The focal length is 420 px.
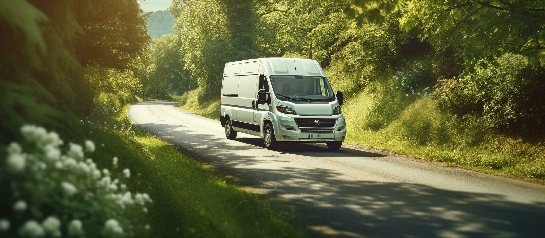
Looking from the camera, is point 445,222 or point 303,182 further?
point 303,182

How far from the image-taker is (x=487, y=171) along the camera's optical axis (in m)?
9.41

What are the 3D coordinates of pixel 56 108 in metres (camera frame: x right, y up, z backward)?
(-2.44, 0.12, -4.80)

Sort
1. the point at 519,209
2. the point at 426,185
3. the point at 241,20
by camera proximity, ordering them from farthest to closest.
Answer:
the point at 241,20, the point at 426,185, the point at 519,209

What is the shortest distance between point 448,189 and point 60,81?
647cm

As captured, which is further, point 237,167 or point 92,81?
point 92,81

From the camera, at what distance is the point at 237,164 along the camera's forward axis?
33.9ft

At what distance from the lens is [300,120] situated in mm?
12422

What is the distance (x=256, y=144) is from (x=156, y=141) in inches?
132

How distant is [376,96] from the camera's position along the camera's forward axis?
20562 mm

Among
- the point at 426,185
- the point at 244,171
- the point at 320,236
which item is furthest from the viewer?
the point at 244,171

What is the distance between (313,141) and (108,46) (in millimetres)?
7989

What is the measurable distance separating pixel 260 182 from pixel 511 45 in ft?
27.6

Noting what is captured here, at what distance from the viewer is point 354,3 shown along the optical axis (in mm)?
7082

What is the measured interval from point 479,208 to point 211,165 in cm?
595

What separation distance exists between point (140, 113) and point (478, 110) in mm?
27881

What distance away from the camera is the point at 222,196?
6680 mm

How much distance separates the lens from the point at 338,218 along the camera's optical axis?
18.9ft

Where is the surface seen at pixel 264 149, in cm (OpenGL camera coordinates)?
(-25, -96, -1335)

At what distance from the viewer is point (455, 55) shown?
50.9ft

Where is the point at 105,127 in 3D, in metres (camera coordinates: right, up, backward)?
(-4.48, -0.24, -11.42)

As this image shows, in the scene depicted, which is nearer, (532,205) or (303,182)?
(532,205)

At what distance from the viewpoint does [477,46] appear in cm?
1086
